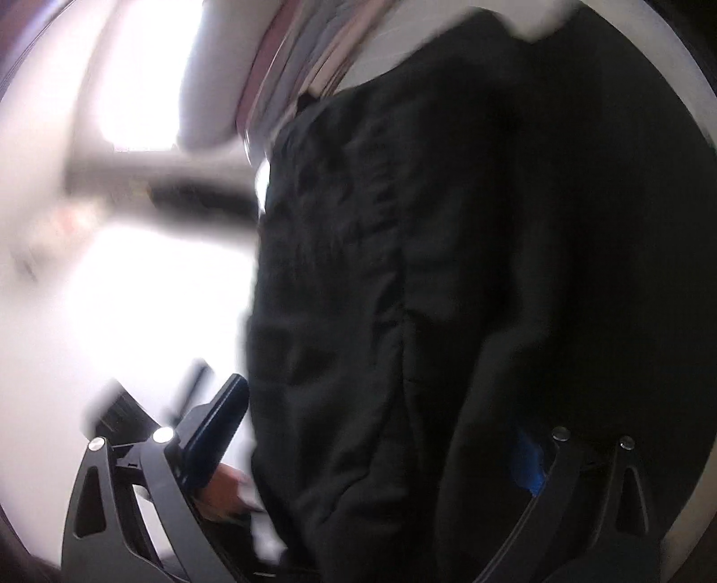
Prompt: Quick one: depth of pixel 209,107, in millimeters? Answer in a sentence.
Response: The depth is 528 mm.

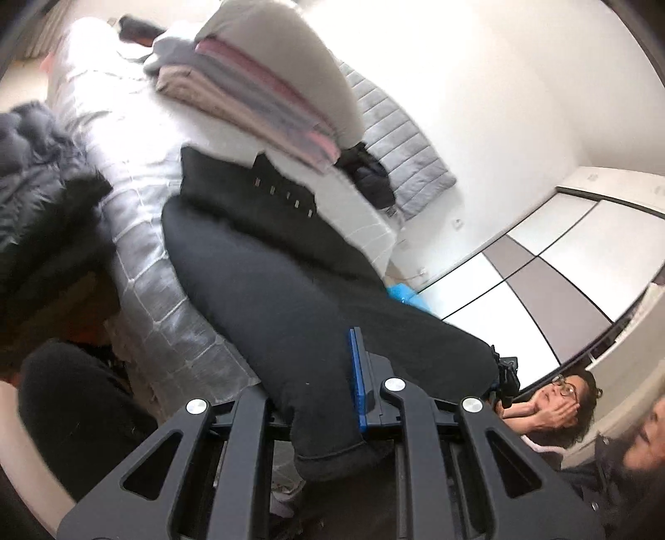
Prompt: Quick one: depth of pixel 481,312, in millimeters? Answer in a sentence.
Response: The depth is 1472 mm.

